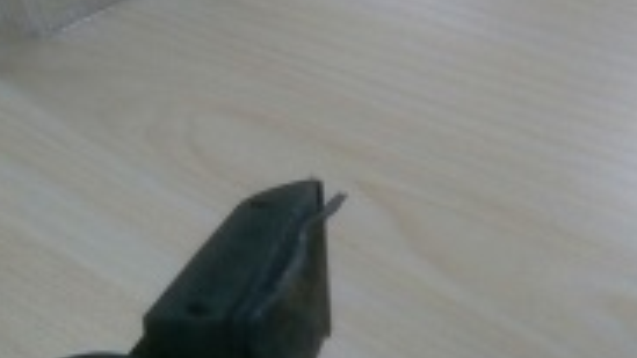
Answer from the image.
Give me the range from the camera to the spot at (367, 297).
0.204 m
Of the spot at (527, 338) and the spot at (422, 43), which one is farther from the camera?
the spot at (422, 43)
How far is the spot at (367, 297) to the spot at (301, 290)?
0.121 m
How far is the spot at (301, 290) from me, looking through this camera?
0.086 m
